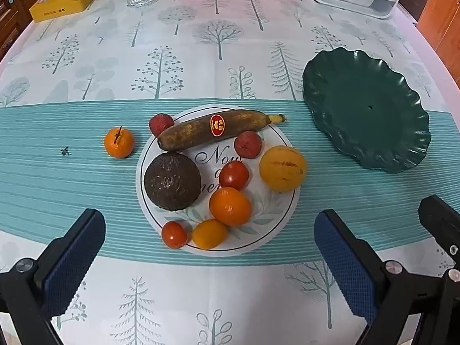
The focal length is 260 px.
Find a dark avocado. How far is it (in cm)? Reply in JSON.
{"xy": [172, 182], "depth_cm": 24.9}
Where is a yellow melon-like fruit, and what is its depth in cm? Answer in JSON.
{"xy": [282, 168], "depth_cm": 25.9}
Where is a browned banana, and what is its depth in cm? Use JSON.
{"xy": [217, 129], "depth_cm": 30.0}
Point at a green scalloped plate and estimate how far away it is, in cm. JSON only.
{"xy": [366, 108], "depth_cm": 34.4}
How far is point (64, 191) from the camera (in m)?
0.298
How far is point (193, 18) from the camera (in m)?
0.491
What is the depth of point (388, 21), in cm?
51.0
